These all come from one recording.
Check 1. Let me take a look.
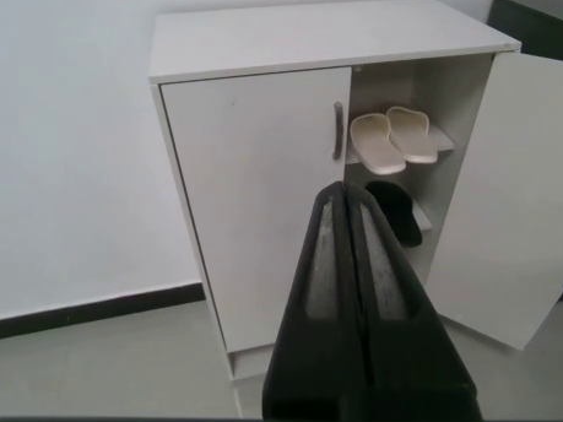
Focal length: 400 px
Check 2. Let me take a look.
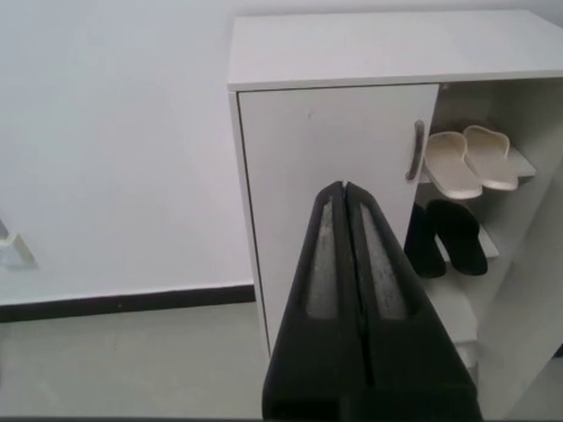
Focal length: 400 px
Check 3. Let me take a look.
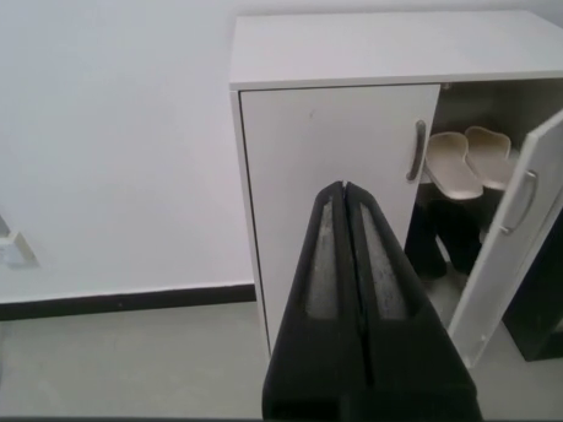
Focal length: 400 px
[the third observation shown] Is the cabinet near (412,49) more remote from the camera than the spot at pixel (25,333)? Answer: No
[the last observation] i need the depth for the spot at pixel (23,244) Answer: 94.9 cm
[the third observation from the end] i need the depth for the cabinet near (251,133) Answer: 52.8 cm
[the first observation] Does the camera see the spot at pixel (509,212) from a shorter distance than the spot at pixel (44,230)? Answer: Yes
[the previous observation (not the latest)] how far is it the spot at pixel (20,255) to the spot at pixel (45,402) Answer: 35.2 cm
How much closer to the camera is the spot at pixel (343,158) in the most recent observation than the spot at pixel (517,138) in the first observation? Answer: 8.1 cm
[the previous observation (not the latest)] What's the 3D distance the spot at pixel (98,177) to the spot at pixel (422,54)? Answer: 66.1 cm
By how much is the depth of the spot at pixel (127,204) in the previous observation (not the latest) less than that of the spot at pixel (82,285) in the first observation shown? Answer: 13.9 cm
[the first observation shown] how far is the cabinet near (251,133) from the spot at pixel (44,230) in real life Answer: 61.7 cm
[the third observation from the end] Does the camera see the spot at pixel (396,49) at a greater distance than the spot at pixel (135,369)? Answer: No
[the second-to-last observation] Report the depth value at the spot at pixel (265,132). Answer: 47.3 cm
